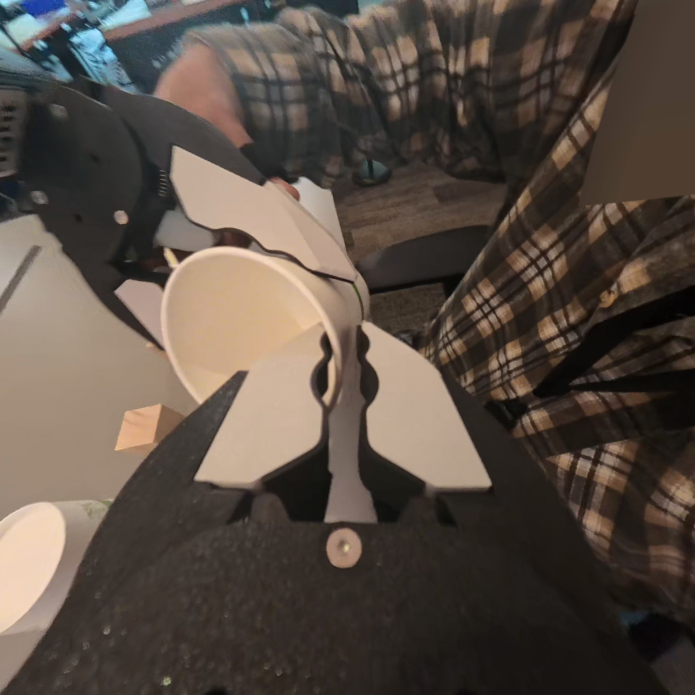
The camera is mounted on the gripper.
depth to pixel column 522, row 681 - 4 centimetres
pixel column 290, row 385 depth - 9 centimetres
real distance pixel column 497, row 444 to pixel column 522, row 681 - 4 centimetres
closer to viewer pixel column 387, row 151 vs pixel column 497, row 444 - pixel column 497, row 444
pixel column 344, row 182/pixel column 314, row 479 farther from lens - pixel column 344, row 182
